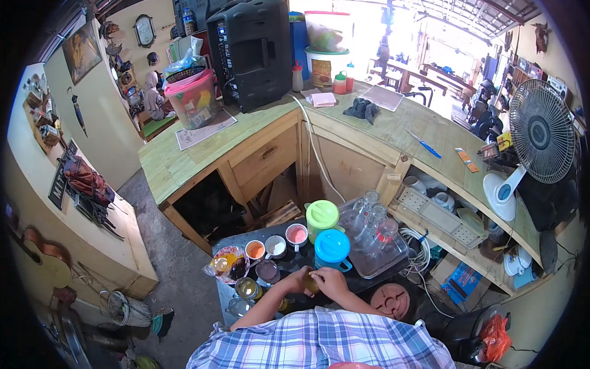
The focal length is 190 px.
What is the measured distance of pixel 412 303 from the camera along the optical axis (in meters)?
1.226

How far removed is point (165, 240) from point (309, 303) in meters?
1.815

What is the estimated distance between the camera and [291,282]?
1.667 feet

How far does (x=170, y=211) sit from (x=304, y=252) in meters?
0.559

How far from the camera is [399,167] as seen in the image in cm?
71.2

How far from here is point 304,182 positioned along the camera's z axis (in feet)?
4.417

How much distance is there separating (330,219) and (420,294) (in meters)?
1.435

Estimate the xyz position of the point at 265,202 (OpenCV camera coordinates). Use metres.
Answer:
(-0.182, 0.112, 1.172)

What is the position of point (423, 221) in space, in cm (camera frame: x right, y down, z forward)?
(66.2, 19.7, 81.8)

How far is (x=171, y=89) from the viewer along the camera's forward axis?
2.362 ft

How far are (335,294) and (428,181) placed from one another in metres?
0.855

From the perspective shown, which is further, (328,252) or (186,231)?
(186,231)

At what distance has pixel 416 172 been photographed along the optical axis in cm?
92.4

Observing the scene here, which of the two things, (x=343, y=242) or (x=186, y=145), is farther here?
(x=186, y=145)

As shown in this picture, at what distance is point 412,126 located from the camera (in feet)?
2.534

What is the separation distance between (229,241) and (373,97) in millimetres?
1076

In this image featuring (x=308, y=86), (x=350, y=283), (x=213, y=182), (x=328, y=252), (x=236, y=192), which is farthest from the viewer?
(x=308, y=86)

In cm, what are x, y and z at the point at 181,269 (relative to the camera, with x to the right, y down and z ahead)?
(-109.1, 82.2, 148.1)

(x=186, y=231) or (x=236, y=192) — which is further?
(x=236, y=192)

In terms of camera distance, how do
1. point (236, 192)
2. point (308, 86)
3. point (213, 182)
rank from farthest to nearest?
point (308, 86) → point (236, 192) → point (213, 182)

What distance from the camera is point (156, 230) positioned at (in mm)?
1768

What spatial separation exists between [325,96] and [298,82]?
209 millimetres

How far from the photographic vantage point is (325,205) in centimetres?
63.1
